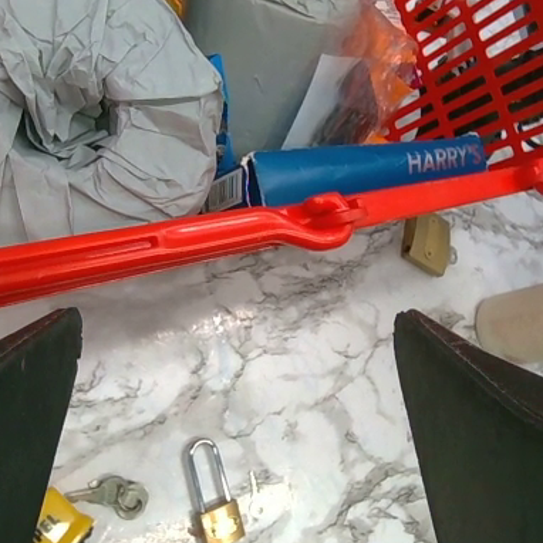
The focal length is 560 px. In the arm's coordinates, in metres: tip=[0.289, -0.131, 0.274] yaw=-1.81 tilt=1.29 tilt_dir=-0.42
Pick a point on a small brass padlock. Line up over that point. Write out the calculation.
Small brass padlock: pixel (222, 523)
Spot straight below the gripper: (38, 400)
Offset right in the picture: about 0.133 m
Offset up in the picture: about -0.078 m
Picture right, in the arm's axes = (cos(yaw), sin(yaw)) = (cos(-1.81), sin(-1.81)) = (-0.237, -0.972)
Picture up, in the arm's axes = (-sin(yaw), cos(yaw)) = (0.972, -0.237)
Move = offset right * picture right + offset up * picture up = 0.133 * (-0.237, -0.972) + (-0.078) * (0.972, -0.237) = (-0.107, -0.111) m
Target = tip + move = (0.289, -0.131) + (-0.107, -0.111) = (0.182, -0.242) m
Distance to move = sqrt((-0.107)^2 + (-0.111)^2) = 0.154 m
Lined up to begin with (within 0.02 m)? 0.154 >= 0.02, so no
